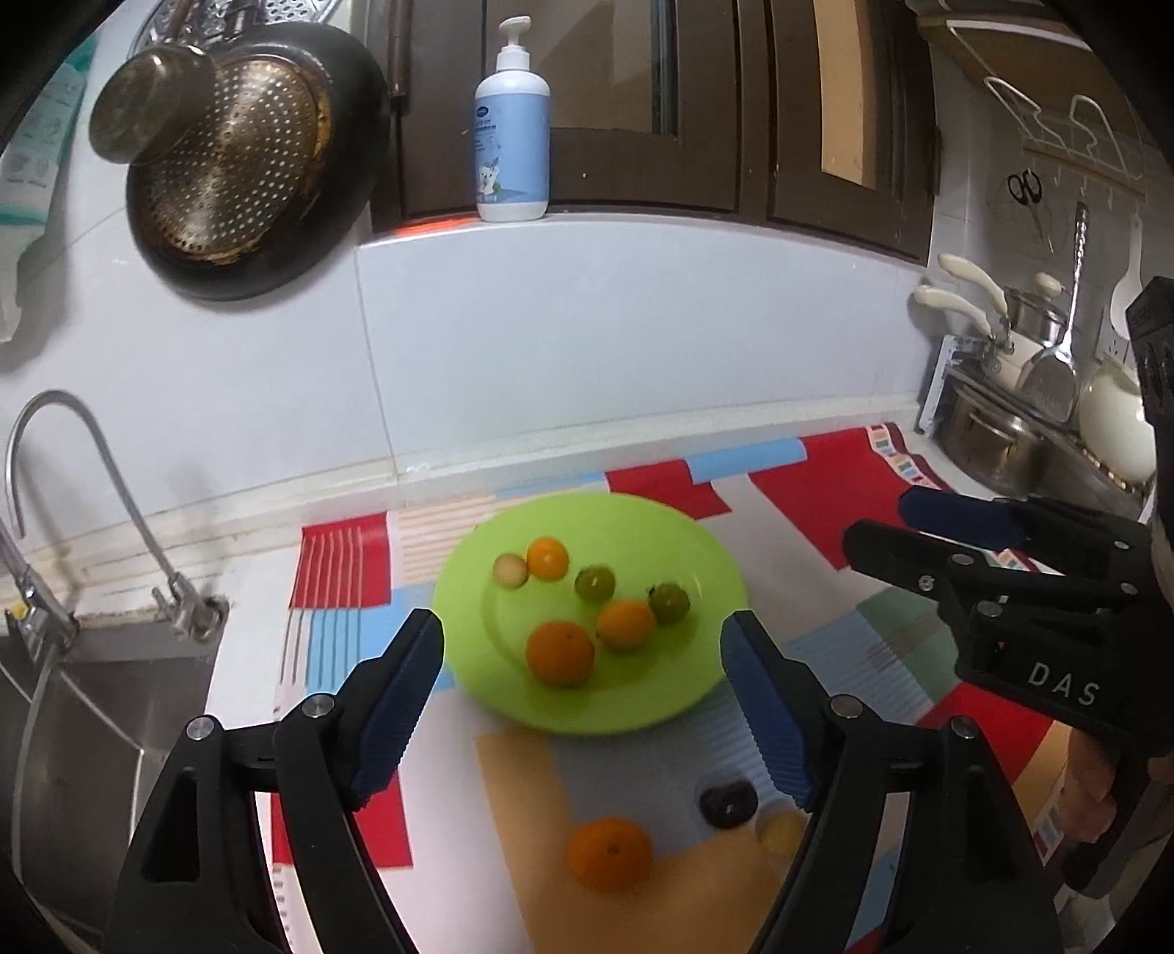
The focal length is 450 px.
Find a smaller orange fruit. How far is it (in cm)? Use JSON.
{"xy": [626, 624], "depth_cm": 26.9}
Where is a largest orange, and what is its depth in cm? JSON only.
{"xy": [560, 652], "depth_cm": 24.6}
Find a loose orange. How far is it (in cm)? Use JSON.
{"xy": [610, 853], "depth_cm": 15.4}
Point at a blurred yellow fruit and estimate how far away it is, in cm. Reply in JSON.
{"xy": [782, 831], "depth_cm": 16.2}
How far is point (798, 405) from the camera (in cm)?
47.7
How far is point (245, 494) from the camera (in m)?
0.34
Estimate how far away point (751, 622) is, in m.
0.10
